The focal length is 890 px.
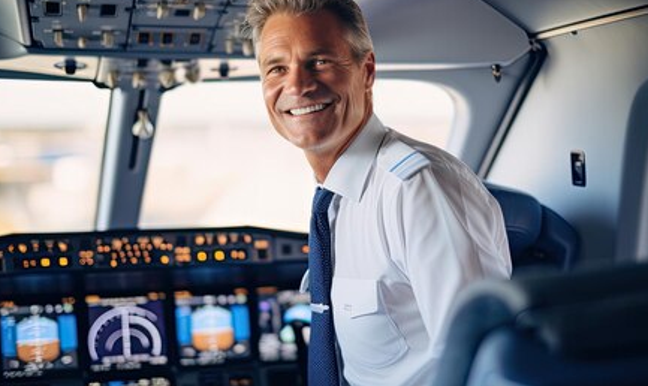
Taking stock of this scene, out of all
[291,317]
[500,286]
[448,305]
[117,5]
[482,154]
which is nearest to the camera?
[500,286]

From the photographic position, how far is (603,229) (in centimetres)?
323

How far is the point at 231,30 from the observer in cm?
312

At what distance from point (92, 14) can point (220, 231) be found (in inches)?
34.0

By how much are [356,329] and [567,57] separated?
79.2 inches

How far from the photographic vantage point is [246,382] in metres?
3.27

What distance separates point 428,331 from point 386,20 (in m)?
2.07

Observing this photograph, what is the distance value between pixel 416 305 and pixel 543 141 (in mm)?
2126

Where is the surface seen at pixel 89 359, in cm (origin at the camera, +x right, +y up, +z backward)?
(-83, -59, -311)

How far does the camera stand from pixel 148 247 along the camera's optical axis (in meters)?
3.07

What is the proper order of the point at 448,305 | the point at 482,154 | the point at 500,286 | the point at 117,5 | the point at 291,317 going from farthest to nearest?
1. the point at 482,154
2. the point at 291,317
3. the point at 117,5
4. the point at 448,305
5. the point at 500,286

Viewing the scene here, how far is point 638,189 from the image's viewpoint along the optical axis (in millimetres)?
3128

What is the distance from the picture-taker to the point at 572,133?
3.39 meters

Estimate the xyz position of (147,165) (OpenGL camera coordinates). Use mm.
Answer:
(-752, 118, -3782)

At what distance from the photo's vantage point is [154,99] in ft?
11.8

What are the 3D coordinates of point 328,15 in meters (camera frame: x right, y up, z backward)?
(0.01, 0.35, -1.75)

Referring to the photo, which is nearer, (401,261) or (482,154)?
(401,261)

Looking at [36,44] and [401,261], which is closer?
[401,261]

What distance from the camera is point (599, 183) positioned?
3231mm

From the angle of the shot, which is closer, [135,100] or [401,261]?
[401,261]

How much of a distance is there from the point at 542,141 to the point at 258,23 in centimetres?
207

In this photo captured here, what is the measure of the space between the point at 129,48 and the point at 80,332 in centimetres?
102

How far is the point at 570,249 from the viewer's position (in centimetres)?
323
